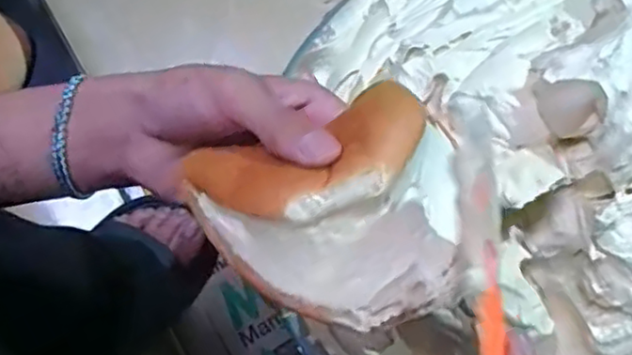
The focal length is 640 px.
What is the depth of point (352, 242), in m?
0.233
